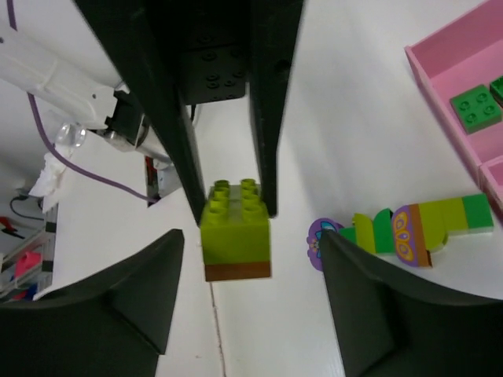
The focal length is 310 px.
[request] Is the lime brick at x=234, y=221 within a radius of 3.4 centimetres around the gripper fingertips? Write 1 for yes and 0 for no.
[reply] 1
